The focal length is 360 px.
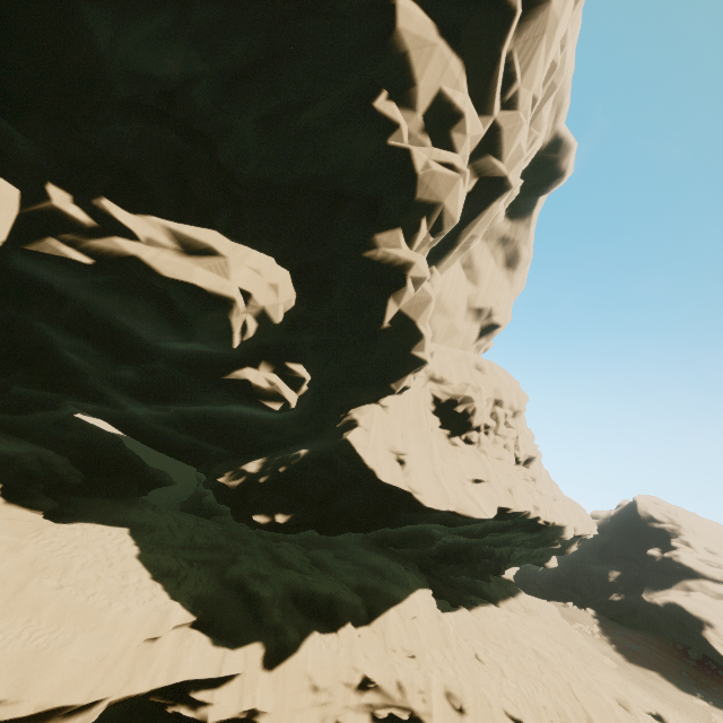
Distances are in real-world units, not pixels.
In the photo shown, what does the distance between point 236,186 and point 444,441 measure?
14.5m

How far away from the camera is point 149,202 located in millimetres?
11656

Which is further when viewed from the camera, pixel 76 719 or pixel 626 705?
pixel 626 705

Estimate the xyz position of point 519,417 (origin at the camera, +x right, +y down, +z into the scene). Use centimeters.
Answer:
(926, 329, 2125)

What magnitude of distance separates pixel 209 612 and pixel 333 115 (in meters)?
17.4

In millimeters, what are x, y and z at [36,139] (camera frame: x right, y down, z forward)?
(-10297, -7038, 11461)

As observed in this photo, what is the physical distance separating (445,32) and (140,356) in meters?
16.0

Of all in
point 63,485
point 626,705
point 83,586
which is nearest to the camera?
point 83,586

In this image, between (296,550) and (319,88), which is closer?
(319,88)

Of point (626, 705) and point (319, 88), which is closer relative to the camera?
point (319, 88)

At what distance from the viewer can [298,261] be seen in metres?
14.3

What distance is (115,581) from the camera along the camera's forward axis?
35.8 feet

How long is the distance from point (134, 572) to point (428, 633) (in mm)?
11415

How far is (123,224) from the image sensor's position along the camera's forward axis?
1043 centimetres

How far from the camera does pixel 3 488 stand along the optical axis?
11703 mm

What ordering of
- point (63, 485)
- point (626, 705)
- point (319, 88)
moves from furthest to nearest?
point (626, 705) → point (63, 485) → point (319, 88)

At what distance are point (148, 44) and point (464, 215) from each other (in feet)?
46.3

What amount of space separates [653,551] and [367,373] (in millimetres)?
65867

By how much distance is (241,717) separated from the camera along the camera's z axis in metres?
9.78

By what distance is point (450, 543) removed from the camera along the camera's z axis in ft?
85.6

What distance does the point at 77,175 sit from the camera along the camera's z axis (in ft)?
35.9

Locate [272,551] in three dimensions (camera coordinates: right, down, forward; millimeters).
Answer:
(-4178, 8968, 17031)

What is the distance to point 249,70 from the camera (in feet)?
39.2
